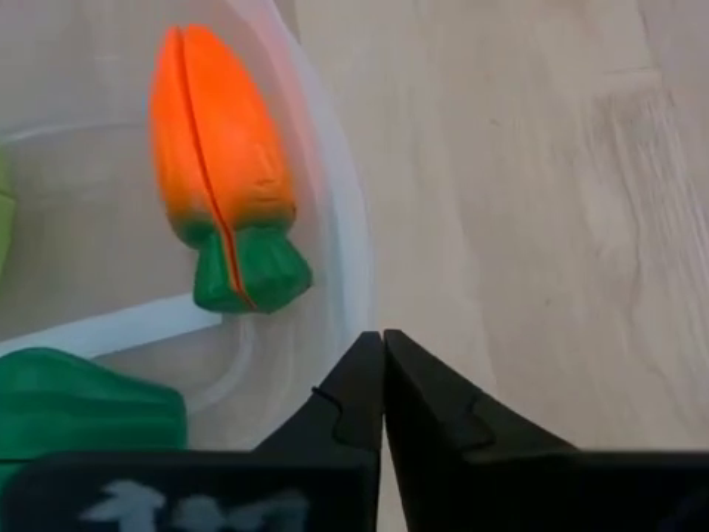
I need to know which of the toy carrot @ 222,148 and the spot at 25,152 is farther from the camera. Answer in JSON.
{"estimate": "spot at 25,152"}

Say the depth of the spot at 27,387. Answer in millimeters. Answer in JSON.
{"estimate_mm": 114}

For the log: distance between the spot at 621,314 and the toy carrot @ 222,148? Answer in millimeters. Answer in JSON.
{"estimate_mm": 146}

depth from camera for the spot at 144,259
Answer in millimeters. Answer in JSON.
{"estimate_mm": 155}

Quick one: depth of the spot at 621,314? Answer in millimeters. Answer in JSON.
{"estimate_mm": 172}

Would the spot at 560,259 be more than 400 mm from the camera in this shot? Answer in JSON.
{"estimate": false}

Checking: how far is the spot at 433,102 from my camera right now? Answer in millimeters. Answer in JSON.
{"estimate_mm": 180}

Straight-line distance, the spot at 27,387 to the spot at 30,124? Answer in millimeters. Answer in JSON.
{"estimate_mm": 97}

